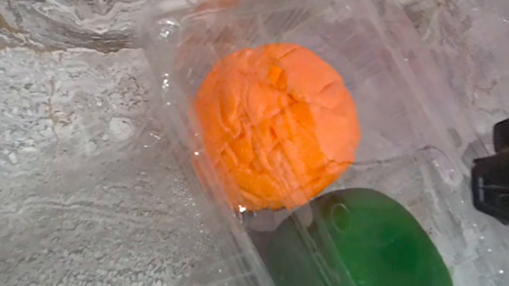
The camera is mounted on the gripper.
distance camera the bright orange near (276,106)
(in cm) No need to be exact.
17 centimetres.
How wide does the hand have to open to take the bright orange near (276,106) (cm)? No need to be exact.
6 centimetres.
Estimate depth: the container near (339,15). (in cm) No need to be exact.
31 centimetres.
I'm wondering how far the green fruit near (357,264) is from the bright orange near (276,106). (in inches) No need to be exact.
2 inches.
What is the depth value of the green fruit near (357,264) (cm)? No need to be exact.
16 centimetres.
